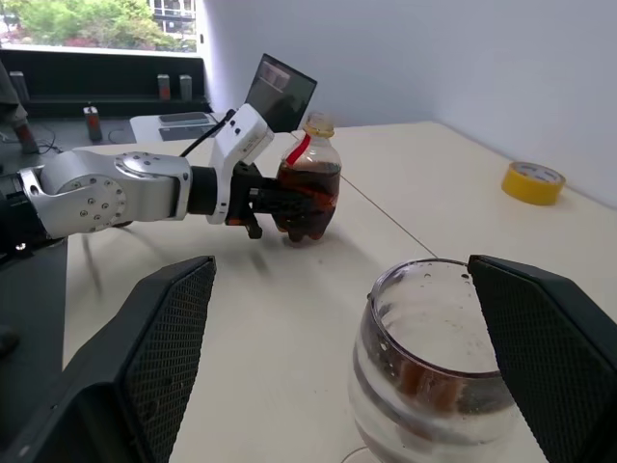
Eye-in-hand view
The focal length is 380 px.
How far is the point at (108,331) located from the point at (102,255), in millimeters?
358 mm

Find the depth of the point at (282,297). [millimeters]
363 mm

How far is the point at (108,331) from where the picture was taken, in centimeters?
6 cm

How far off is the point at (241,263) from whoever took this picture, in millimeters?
392 mm

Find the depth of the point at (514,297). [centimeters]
8 cm

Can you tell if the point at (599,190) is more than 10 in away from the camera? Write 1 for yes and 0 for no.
1

